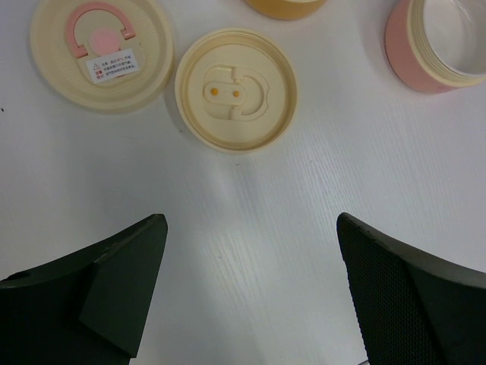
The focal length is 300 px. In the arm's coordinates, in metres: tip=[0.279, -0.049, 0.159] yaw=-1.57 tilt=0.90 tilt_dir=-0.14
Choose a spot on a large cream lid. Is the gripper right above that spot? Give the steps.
Large cream lid: at (85, 41)
Spot straight below the gripper: (224, 205)
Offset right in the image ≈ -0.120 m
Offset up in the image ≈ 0.141 m
Image right, in the arm's axes = (cos(yaw), sin(yaw)) = (cos(-1.57), sin(-1.57)) = (0.001, -1.000)
Image up, in the arm's axes = (-sin(yaw), cos(yaw)) = (1.000, 0.001)
Move = offset right × image right + offset up × image up = -0.120 × (0.001, -1.000) + 0.141 × (1.000, 0.001) = (0.141, 0.120) m
Goal = tip + move = (0.279, -0.049) + (0.141, 0.120) = (0.420, 0.071) m
Distance to move = √(0.141² + 0.120²) = 0.185 m
Lined up (within 0.02 m)? 0.185 ≥ 0.02, so no
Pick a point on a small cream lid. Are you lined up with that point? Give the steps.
Small cream lid: at (237, 84)
Spot straight below the gripper: (224, 205)
Offset right in the image ≈ 0.012 m
Offset up in the image ≈ 0.117 m
Image right, in the arm's axes = (cos(yaw), sin(yaw)) = (cos(-1.57), sin(-1.57)) = (0.001, -1.000)
Image up, in the arm's axes = (-sin(yaw), cos(yaw)) = (1.000, 0.001)
Move = offset right × image right + offset up × image up = 0.012 × (0.001, -1.000) + 0.117 × (1.000, 0.001) = (0.117, -0.012) m
Goal = tip + move = (0.279, -0.049) + (0.117, -0.012) = (0.396, -0.061) m
Distance to move = √(0.117² + (-0.012)²) = 0.118 m
Lined up (within 0.02 m)? 0.118 ≥ 0.02, so no
